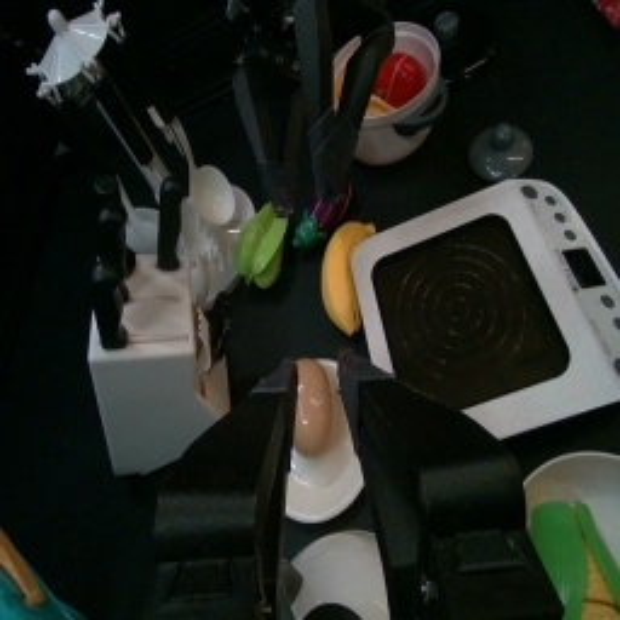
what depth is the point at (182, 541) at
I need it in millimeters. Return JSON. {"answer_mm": 69}
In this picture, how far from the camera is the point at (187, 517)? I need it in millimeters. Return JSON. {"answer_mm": 70}
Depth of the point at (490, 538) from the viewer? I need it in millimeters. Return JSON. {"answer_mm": 71}
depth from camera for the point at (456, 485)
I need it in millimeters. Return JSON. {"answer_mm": 72}
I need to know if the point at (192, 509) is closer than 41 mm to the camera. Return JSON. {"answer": false}
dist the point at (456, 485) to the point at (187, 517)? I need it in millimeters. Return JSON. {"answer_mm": 51}
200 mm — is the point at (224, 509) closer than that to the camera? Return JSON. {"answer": true}
